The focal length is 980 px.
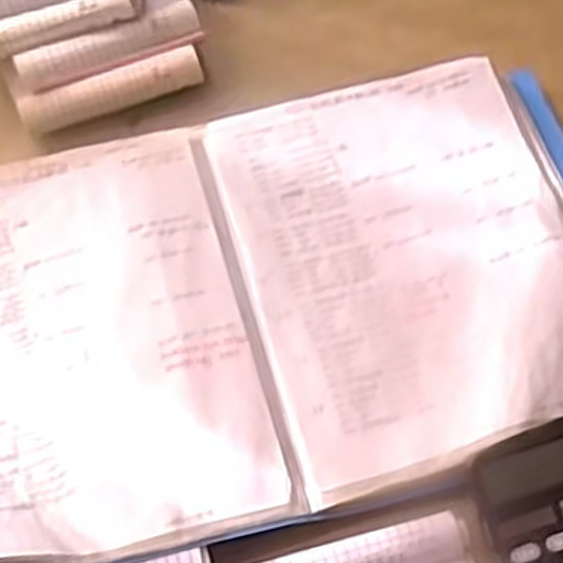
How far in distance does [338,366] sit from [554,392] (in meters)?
0.131

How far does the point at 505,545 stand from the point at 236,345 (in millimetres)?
207

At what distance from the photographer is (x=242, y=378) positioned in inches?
23.51

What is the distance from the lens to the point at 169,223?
67.4cm

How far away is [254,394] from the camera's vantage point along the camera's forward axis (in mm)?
590

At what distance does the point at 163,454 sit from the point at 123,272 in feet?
0.453

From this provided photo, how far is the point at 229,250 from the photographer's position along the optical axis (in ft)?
2.164

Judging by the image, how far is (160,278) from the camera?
646 mm

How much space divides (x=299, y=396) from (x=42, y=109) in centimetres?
31.0

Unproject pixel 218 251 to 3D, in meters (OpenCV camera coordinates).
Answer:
(-0.041, -0.018, 0.659)

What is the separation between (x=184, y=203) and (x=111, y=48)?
151mm

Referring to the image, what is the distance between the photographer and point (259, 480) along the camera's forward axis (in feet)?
1.824

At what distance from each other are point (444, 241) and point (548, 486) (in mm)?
187

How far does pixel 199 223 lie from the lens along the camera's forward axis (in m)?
0.674

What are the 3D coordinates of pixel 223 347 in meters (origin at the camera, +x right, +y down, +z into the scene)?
(-0.036, 0.042, 0.611)

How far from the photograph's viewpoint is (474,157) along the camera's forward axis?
0.681 meters

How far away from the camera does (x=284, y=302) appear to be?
0.630m

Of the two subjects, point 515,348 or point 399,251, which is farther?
point 399,251

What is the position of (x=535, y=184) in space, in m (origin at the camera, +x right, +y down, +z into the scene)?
(0.170, -0.063, 0.663)

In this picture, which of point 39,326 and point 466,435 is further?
point 39,326
